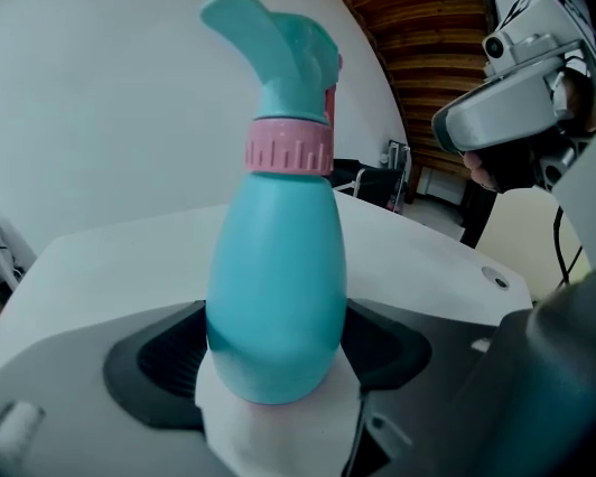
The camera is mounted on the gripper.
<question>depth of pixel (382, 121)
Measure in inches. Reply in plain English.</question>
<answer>About 67.7 in.</answer>
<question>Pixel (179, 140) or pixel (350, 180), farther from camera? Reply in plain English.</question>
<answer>Pixel (350, 180) is the more distant one.</answer>
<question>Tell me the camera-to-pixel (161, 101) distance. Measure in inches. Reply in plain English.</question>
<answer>It's about 20.5 in away.</answer>
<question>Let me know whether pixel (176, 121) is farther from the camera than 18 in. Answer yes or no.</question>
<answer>yes</answer>
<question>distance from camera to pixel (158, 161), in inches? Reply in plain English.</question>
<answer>26.2 in or so.</answer>
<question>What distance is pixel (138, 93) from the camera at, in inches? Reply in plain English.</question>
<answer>It's about 16.6 in away.</answer>
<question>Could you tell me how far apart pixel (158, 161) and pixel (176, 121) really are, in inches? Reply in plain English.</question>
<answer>About 9.6 in.</answer>
